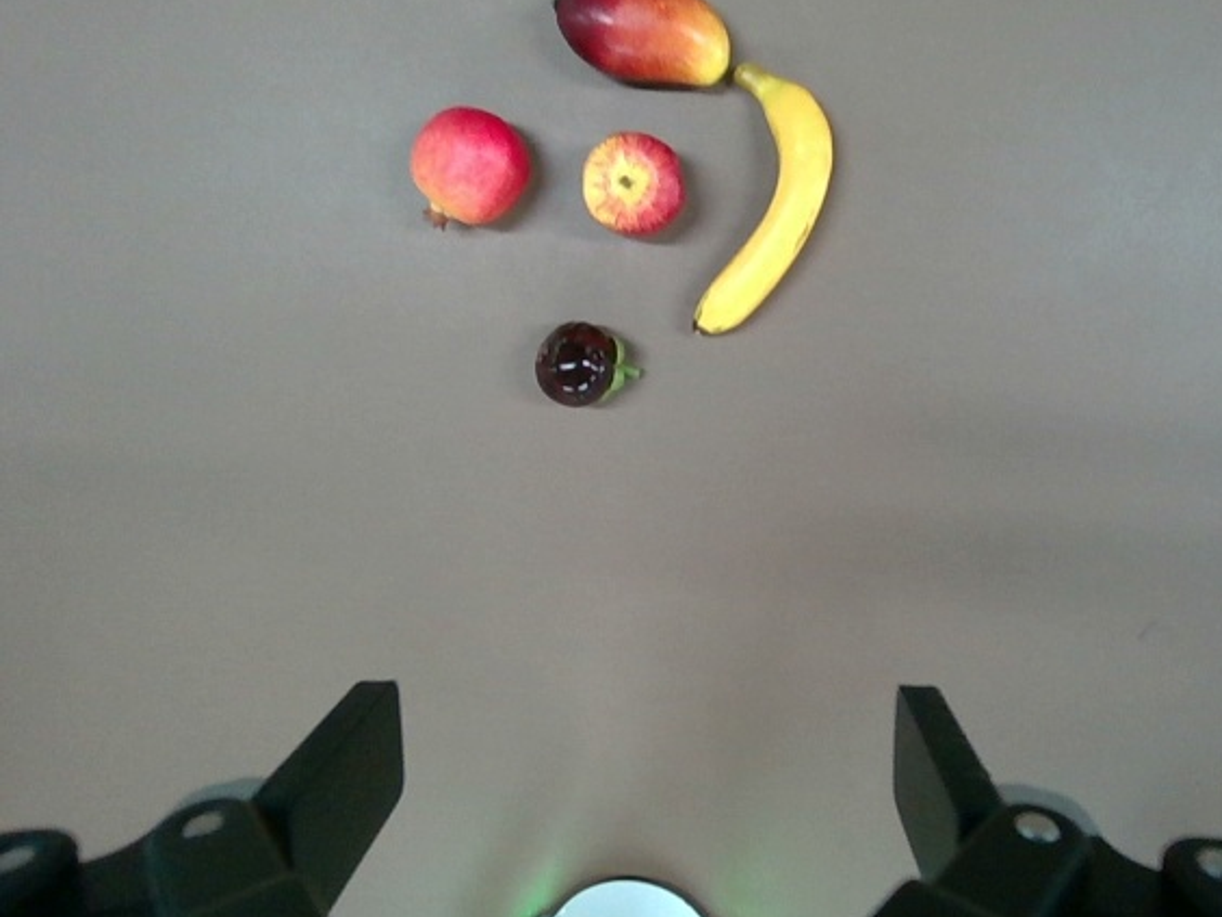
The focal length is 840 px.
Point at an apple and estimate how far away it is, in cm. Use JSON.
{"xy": [633, 176], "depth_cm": 55.8}
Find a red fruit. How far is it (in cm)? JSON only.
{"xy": [469, 163], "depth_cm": 56.1}
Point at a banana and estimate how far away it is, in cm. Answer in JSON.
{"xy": [739, 289], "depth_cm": 59.5}
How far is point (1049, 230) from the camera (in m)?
0.611
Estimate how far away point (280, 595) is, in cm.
68.9
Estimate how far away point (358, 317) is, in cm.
64.8
